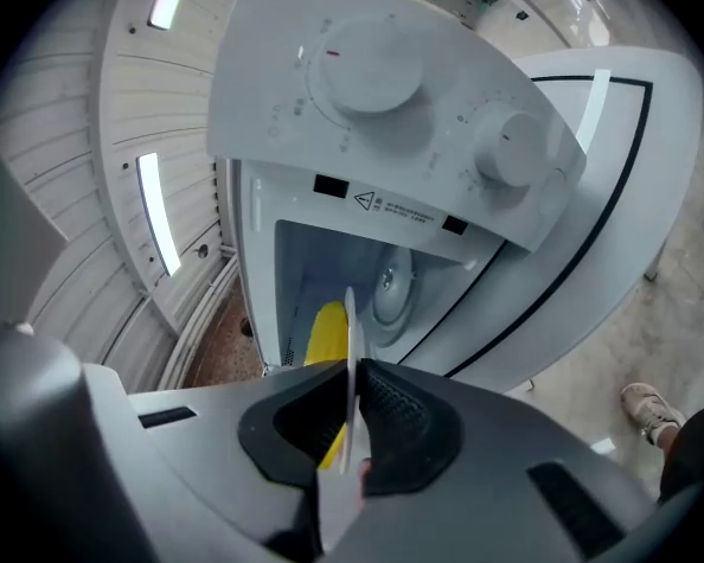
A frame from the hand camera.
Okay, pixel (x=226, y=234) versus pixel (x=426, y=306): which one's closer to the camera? pixel (x=426, y=306)
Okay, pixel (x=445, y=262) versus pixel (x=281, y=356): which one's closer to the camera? pixel (x=445, y=262)
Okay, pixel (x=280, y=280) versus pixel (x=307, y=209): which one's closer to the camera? pixel (x=307, y=209)
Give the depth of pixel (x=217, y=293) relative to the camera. 257.9 cm
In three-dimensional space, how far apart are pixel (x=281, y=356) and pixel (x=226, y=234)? 363.0 cm
